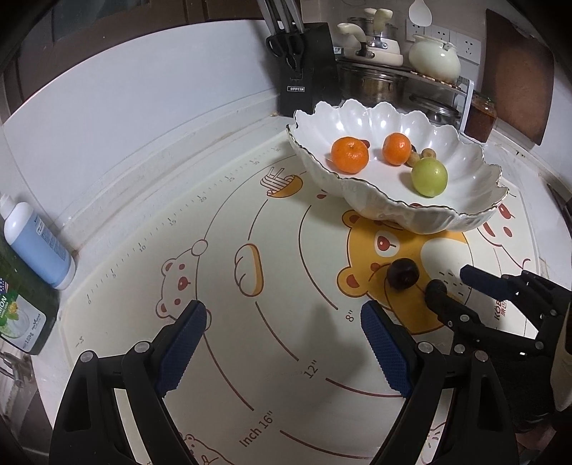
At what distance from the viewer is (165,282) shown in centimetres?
18.9

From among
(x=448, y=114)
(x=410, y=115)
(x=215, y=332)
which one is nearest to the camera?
(x=215, y=332)

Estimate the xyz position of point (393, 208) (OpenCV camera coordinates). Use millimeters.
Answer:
(83, -26, 150)

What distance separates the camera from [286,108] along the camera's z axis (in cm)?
42.4

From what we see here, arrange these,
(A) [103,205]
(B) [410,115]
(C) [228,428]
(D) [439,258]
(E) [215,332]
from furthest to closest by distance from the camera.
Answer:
(B) [410,115] > (A) [103,205] > (D) [439,258] > (E) [215,332] > (C) [228,428]

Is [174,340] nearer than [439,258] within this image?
Yes

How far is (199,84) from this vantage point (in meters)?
0.30

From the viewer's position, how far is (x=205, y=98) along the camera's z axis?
322 mm

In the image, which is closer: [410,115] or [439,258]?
[439,258]

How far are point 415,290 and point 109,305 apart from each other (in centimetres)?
30.1

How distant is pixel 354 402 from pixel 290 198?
21.2 cm

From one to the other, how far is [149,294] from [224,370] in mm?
107

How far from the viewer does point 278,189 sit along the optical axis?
262 mm

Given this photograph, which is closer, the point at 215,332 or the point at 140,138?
the point at 215,332

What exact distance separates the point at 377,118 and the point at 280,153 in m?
0.18

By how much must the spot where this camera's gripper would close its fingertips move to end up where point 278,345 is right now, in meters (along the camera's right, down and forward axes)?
(-0.003, 0.040, 0.018)

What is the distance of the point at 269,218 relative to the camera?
0.23 meters

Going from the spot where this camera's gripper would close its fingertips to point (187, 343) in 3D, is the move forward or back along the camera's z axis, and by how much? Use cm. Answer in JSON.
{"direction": "back", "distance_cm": 4.4}

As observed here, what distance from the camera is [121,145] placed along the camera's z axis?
24.4cm

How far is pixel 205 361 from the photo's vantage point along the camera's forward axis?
14.2cm

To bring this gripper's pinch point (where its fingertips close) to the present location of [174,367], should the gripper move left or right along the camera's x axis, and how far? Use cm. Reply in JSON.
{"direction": "left", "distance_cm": 4.4}

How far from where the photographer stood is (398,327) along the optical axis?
0.08 meters

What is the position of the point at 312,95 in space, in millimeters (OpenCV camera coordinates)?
(59, -303, 375)

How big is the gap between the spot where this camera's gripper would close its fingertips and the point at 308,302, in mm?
45

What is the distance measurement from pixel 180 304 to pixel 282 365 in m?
0.10

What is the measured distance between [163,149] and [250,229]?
0.743 feet

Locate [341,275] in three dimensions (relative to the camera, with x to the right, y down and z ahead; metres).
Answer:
(0.049, 0.027, 0.181)
